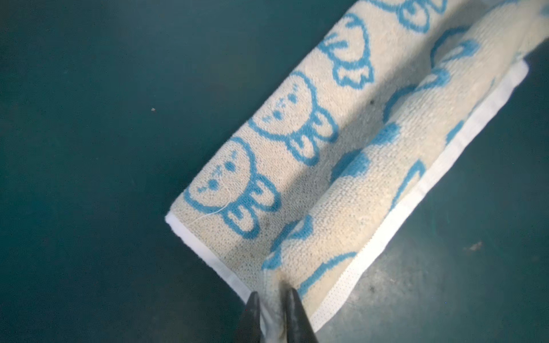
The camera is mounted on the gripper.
Along the approach direction, how far is the cloth near x=326, y=149 past the fingertips?
Options: 7.7 cm | 11.2 cm | 5.3 cm
7.7 cm

What vertical jog, in the gripper's frame, puts the fingertips in line with the cloth near x=326, y=149?
Options: up: 4.6 cm | down: 4.6 cm
up: 4.6 cm

distance left right from fingers to the cloth near x=326, y=149?
Options: right: 4.3 cm | left: 4.3 cm
right: 4.3 cm

